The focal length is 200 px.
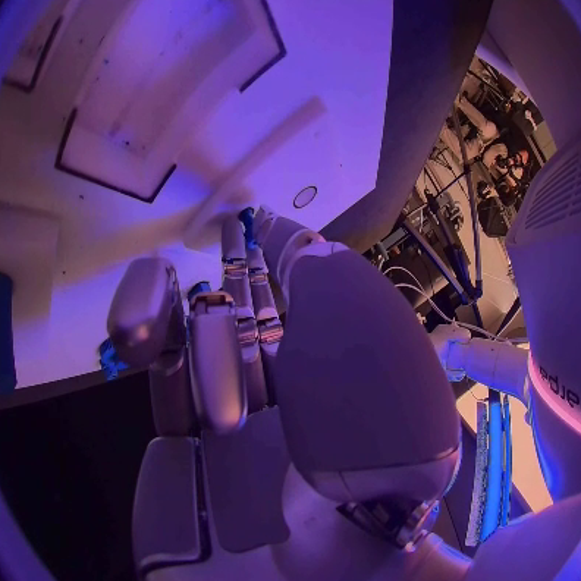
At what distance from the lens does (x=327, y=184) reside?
0.162 meters

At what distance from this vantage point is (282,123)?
8.9 cm

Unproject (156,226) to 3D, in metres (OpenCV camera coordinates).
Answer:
(-0.078, -0.029, 0.098)

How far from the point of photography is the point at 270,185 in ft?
0.405

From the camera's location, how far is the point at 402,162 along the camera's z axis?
212 mm

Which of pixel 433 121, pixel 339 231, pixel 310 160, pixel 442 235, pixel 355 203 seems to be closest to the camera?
pixel 310 160

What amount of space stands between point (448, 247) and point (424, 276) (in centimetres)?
93.6

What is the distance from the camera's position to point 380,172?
0.684ft

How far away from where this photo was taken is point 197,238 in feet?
0.410

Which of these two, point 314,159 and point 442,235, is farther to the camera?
point 442,235

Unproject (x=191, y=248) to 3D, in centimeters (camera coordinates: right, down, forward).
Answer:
(-7.1, -2.4, 13.1)

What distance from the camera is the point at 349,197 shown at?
0.215 metres

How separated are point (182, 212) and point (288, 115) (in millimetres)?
73

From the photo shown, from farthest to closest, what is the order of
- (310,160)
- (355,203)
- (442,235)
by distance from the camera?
(442,235)
(355,203)
(310,160)

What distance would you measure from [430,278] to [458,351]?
1199mm

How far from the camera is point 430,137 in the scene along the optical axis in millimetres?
185

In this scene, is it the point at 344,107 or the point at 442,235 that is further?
the point at 442,235

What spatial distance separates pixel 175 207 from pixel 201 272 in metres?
0.074

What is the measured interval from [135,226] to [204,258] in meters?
0.067

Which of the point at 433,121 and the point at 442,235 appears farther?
the point at 442,235

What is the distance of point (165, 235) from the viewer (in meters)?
0.108

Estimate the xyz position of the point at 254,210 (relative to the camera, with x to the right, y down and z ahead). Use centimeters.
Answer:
(-2.5, -4.5, 13.3)
